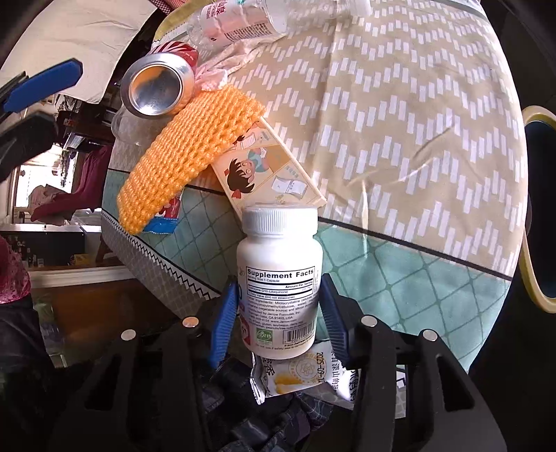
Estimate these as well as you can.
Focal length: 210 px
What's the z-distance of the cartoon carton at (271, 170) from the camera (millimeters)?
145 mm
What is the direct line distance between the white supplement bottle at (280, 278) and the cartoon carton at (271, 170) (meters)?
0.080 m
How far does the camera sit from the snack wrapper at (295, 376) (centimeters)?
11.9 cm
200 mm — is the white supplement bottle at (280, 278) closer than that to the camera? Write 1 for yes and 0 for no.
1
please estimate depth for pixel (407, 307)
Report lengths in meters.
0.115 m
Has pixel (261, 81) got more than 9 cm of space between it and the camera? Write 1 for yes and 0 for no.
1
